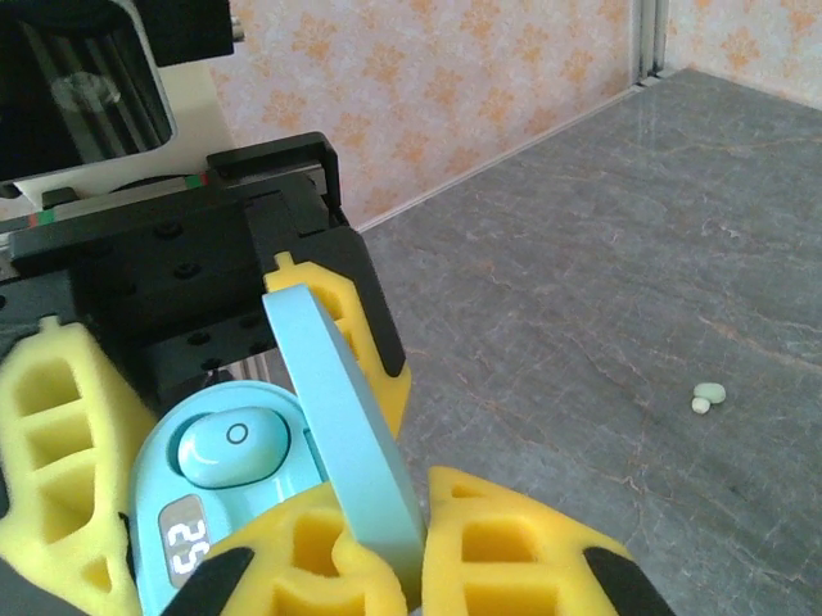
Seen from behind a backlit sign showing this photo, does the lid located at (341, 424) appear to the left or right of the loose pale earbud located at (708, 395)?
right
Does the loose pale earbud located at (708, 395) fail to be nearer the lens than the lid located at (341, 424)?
yes
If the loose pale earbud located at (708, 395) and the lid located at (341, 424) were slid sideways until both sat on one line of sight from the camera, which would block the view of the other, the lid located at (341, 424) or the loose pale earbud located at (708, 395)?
the lid
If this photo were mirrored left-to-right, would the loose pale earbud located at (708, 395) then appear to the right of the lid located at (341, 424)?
no
